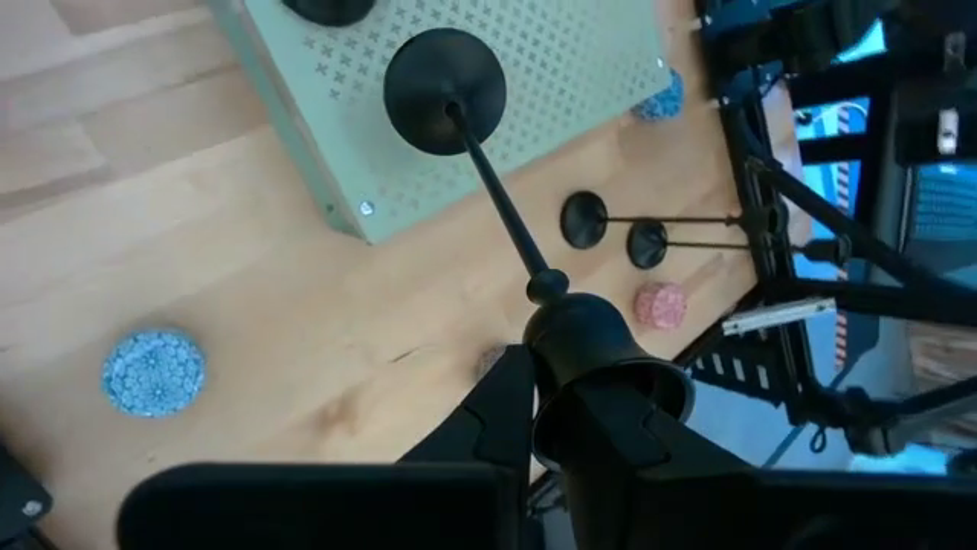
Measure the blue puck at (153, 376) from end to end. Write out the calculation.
Physical span ≈ 6.2 cm
Endpoints: (153, 330), (153, 416)
Apparent span = 416 − 330 = 86 px
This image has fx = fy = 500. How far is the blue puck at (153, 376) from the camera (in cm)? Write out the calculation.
Depth = focal length × physical span / apparent span = 500 × 6.2 / 86 = 36.0 cm
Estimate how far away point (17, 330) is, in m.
0.339
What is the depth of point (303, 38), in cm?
28.9
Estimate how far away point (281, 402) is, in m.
0.436
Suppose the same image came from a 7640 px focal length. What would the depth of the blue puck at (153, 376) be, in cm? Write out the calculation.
Depth = focal length × physical span / apparent span = 7640 × 6.2 / 86 = 550.8 cm
